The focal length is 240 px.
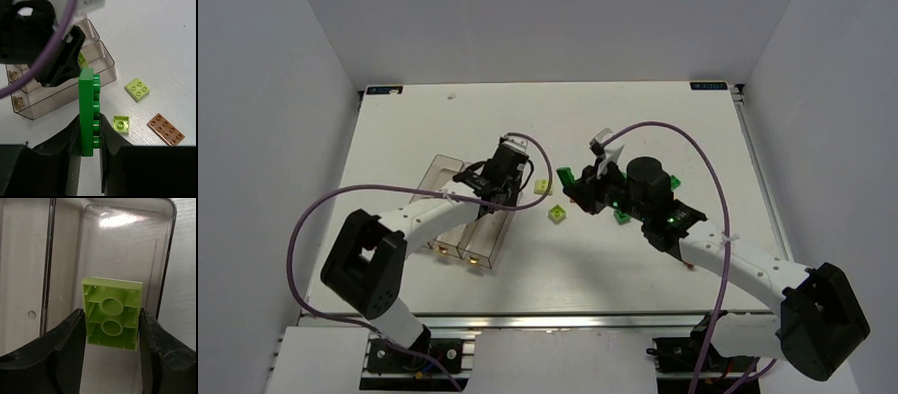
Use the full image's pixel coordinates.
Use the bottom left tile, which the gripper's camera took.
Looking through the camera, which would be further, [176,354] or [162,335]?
[162,335]

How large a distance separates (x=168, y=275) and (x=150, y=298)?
26mm

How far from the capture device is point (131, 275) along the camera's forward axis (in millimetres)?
213

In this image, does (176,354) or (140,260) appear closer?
(176,354)

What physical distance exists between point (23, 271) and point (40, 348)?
0.164 meters

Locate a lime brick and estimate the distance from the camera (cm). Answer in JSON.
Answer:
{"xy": [111, 306], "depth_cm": 13.4}

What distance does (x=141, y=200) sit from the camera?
6.05 inches

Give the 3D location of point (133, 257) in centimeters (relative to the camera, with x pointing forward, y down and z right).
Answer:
(21.0, -3.4, 3.1)

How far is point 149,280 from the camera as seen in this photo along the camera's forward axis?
0.690 ft

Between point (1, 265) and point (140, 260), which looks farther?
point (1, 265)

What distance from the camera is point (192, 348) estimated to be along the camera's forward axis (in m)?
0.214

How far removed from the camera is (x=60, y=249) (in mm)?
223

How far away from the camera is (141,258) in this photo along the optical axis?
0.683 ft

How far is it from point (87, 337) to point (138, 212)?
117 millimetres

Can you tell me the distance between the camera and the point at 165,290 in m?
0.210

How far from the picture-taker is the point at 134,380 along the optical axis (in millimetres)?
234

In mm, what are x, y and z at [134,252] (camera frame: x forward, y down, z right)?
(209, -37, 32)

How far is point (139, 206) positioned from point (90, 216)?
0.043m
